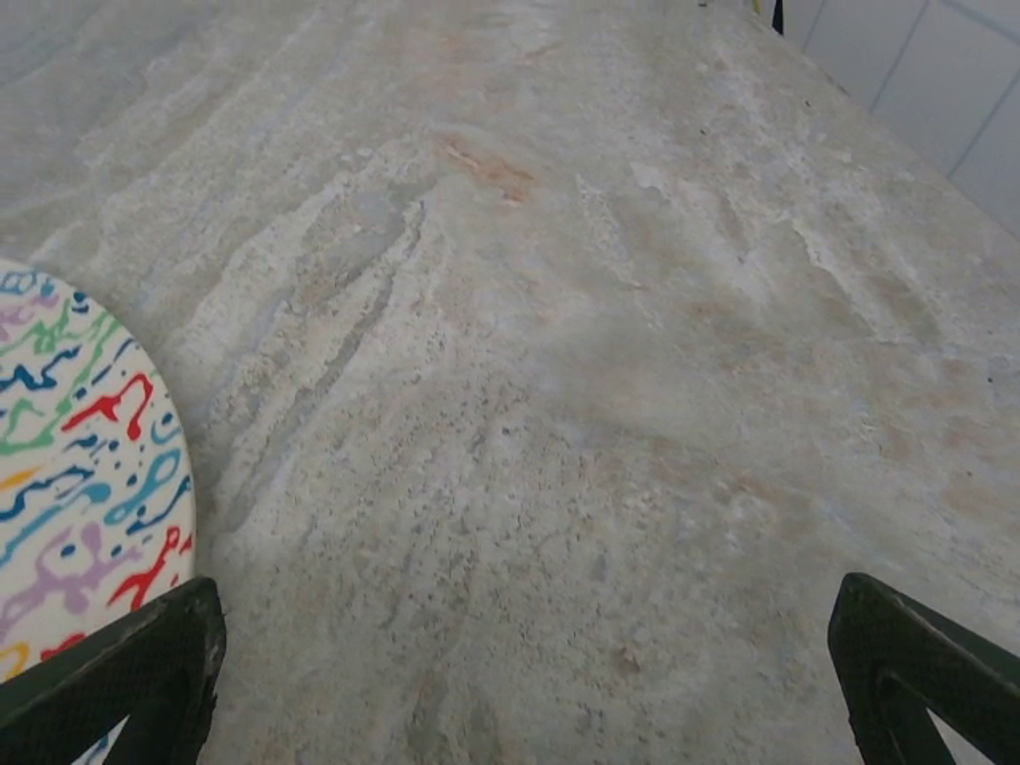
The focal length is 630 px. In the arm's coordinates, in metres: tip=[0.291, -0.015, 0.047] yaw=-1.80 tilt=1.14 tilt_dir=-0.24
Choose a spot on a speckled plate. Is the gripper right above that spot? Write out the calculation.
Speckled plate: at (98, 501)
Where the gripper would land: (522, 681)
Error right in the picture: about -0.096 m
Error up in the picture: about 0.034 m
Picture right, in the arm's axes = (cos(yaw), sin(yaw)) = (cos(-1.80), sin(-1.80)) = (-0.227, -0.974)
Picture up, in the arm's axes = (-sin(yaw), cos(yaw)) = (0.974, -0.227)
Move = error right * picture right + error up * picture up = -0.096 * (-0.227, -0.974) + 0.034 * (0.974, -0.227) = (0.055, 0.086) m
New position = tip + move = (0.291, -0.015) + (0.055, 0.086) = (0.346, 0.071) m
Distance to move = sqrt(0.055^2 + 0.086^2) = 0.102 m
Lined up (within 0.02 m)? 0.102 >= 0.02, so no
